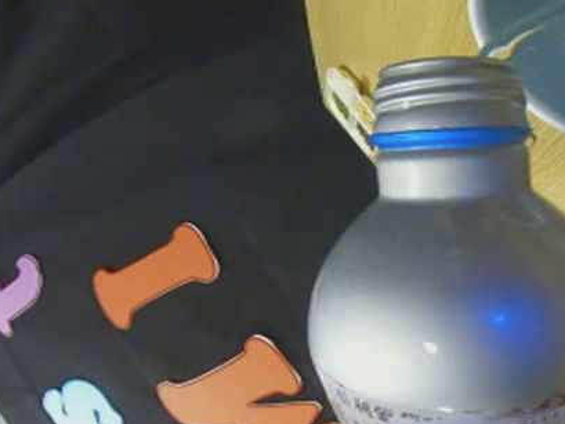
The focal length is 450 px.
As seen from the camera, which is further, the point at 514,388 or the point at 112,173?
the point at 112,173

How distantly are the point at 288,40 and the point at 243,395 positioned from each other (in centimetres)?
69.4

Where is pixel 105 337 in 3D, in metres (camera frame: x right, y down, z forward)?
(-0.339, 0.230, 0.755)

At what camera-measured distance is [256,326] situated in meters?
0.714

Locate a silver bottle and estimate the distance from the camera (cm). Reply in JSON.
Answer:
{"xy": [467, 321], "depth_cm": 6.5}

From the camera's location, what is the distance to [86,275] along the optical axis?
777mm

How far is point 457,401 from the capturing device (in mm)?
64

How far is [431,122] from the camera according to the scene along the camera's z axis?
0.076 metres

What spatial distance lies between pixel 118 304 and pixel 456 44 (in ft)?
2.282

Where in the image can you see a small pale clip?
(348, 107)

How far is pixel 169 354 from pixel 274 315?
0.672 feet

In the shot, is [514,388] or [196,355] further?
[196,355]

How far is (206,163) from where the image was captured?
767mm

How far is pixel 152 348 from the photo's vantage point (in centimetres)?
73.6

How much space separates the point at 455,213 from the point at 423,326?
0.078 feet

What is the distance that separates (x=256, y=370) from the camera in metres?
0.701

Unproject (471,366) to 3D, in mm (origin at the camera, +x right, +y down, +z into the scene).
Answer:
(29, 28, 63)

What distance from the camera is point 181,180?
77.1cm
